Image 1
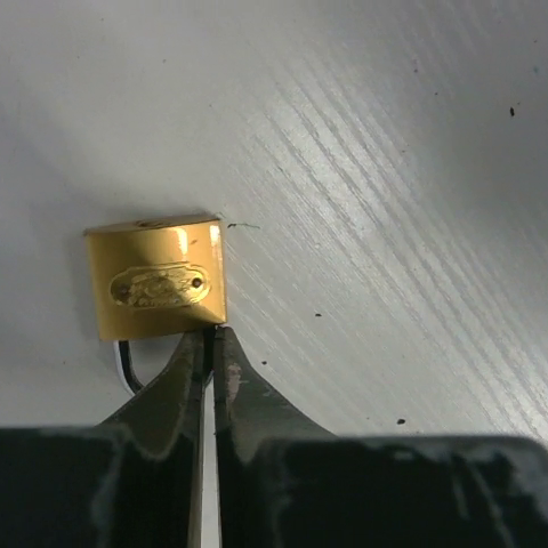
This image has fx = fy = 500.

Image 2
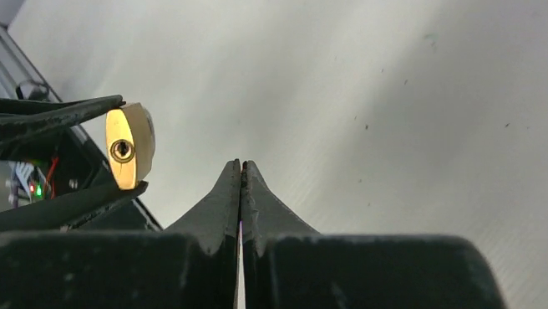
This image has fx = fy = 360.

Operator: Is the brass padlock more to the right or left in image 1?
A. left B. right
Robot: A
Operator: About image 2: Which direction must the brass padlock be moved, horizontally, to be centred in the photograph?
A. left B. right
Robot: B
